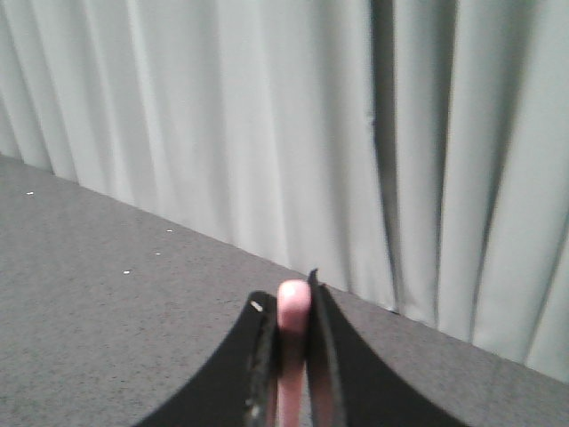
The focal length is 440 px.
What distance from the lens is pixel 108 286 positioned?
755 mm

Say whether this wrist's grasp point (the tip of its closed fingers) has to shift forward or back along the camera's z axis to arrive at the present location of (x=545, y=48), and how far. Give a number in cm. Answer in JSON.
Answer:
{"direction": "forward", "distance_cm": 32.4}

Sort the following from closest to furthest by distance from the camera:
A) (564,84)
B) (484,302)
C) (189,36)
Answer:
1. (564,84)
2. (484,302)
3. (189,36)

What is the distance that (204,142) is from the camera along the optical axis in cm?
77.2

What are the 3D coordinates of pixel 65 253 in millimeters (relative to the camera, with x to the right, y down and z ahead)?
(-412, 97, 839)

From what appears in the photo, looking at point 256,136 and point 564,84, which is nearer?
point 564,84

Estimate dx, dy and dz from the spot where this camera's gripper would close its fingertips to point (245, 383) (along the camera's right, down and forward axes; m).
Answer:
(-0.009, -0.003, -0.045)

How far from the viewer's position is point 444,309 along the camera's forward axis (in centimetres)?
64.2

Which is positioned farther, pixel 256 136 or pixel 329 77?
pixel 256 136

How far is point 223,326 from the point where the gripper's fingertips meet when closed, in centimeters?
58.6

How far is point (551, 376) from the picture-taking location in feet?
1.939

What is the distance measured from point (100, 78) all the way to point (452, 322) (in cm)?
76.1

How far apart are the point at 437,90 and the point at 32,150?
1.048 metres

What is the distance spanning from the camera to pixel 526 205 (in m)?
0.513

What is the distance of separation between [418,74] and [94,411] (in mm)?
564

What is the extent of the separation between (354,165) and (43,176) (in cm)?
88.7

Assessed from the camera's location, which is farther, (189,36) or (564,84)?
(189,36)

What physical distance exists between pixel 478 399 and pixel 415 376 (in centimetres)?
7.9

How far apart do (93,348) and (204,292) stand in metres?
0.185

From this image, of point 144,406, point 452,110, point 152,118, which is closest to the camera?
point 452,110

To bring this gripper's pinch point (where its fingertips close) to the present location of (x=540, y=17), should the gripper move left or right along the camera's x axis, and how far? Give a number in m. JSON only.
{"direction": "right", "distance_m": 0.253}

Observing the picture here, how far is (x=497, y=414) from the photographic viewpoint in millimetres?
545

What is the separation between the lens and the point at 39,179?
1.127 metres

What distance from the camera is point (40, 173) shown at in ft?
3.805

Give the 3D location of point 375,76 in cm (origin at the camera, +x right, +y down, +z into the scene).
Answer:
(11.9, -16.0, 55.6)

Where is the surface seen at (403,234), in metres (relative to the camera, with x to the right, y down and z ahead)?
(0.172, 0.044, 0.620)

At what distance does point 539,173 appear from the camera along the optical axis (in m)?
0.491
